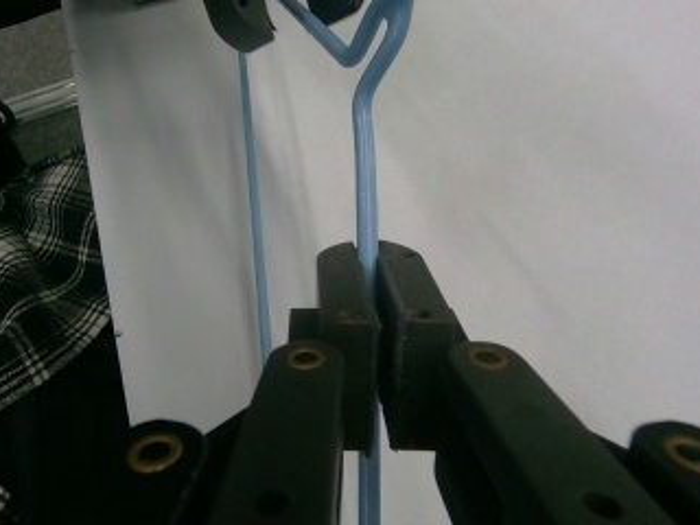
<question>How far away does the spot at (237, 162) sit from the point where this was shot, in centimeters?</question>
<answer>That's 25.3 centimeters.</answer>
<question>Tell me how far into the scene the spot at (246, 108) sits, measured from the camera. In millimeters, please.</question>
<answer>The depth is 269 millimeters.</answer>
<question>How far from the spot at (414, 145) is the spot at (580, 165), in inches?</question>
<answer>Around 3.3 inches, point to point.</answer>
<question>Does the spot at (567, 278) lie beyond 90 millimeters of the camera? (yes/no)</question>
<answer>Yes</answer>
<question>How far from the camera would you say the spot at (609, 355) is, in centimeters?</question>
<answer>I'd say 20.8 centimeters.</answer>
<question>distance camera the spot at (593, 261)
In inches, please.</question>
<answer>Its depth is about 8.9 inches.</answer>
